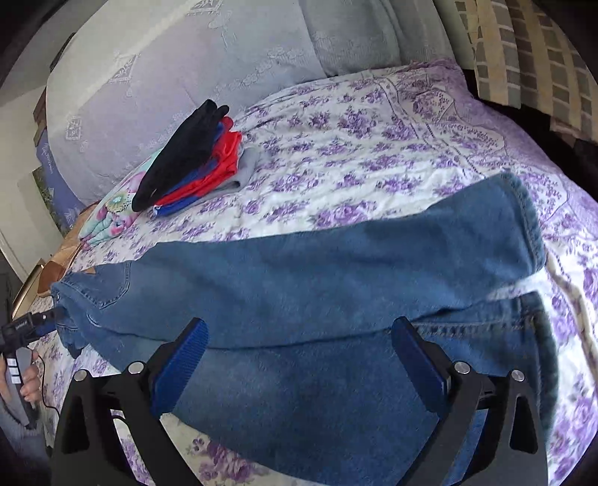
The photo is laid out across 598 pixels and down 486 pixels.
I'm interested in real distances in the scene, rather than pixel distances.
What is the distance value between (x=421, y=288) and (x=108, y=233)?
789 mm

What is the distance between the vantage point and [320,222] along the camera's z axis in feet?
0.89

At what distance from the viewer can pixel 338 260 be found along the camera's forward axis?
18.1 centimetres

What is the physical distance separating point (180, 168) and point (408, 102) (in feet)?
1.84

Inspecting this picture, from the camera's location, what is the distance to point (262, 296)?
0.614ft

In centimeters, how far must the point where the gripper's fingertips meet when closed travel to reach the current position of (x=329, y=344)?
3.2

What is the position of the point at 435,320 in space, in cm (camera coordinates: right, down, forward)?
(8.8, 4.2, 12.7)

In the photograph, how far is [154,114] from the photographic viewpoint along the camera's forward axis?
0.65 meters

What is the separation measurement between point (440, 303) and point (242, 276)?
168mm

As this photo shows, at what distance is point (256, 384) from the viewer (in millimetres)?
136

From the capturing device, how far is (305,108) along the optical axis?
1.726 feet

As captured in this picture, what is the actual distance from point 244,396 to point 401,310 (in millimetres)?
119

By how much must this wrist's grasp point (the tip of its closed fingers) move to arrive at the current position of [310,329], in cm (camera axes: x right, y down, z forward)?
(0.6, 1.4, 2.3)

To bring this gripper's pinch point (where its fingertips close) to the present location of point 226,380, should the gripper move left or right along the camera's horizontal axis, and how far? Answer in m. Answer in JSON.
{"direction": "left", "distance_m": 0.054}

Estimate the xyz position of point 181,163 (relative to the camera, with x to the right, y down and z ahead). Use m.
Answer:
(-0.235, -0.180, 0.383)

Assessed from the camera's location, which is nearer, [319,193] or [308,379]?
[308,379]

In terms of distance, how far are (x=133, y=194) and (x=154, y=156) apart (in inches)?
9.51

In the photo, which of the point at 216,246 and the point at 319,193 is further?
the point at 319,193

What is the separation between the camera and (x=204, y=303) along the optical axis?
203 mm

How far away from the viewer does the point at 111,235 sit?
20.66 inches

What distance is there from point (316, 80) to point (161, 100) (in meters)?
0.59

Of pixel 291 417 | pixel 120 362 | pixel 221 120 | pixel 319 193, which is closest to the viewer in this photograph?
pixel 291 417

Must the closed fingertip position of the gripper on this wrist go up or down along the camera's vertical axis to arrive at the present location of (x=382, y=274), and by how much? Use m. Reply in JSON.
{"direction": "up", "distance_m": 0.023}

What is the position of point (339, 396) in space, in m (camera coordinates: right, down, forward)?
(0.023, 0.082, 0.116)

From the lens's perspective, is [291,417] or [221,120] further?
[221,120]

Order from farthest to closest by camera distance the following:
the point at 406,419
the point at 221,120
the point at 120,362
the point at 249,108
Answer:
the point at 249,108, the point at 221,120, the point at 120,362, the point at 406,419

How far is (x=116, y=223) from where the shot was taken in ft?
1.70
